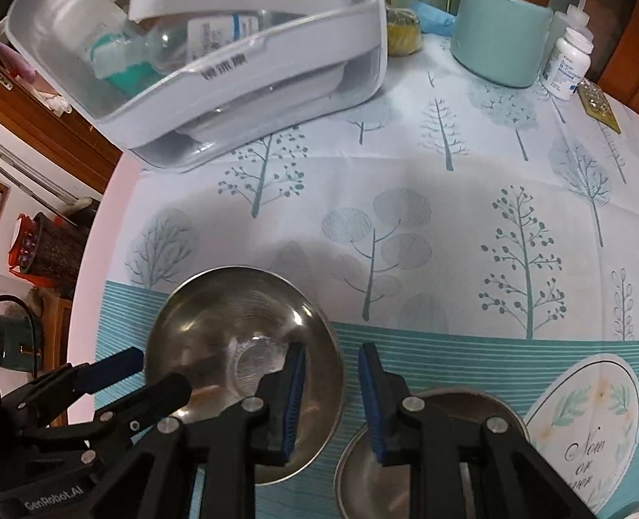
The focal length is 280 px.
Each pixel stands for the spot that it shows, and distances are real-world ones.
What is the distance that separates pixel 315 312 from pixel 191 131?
0.650 ft

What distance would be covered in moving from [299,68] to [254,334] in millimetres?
188

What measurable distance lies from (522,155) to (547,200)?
0.049 meters

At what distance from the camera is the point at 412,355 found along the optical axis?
0.567 ft

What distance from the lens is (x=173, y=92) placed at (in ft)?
0.493

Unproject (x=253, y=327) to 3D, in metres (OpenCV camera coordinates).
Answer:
(-0.042, 0.042, 0.168)

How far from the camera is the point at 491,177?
19.8 centimetres

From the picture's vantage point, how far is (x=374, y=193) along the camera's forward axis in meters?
0.212

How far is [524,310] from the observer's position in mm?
164

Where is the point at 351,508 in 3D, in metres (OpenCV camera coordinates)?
(0.016, 0.132, 0.106)

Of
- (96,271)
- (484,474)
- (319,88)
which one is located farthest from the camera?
(96,271)

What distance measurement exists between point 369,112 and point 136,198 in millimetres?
267

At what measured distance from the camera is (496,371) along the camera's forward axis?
6.18 inches

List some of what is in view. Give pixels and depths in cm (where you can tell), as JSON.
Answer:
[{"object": "pill bottle", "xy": [567, 62]}, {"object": "teal canister", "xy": [500, 35]}, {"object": "flower-printed plate", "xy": [592, 425]}, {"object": "steel bowl", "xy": [234, 324], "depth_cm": 16.7}]

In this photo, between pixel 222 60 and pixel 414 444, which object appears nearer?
pixel 414 444

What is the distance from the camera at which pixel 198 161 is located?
0.251 metres

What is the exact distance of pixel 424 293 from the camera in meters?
0.183

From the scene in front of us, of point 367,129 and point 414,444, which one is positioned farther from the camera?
point 367,129
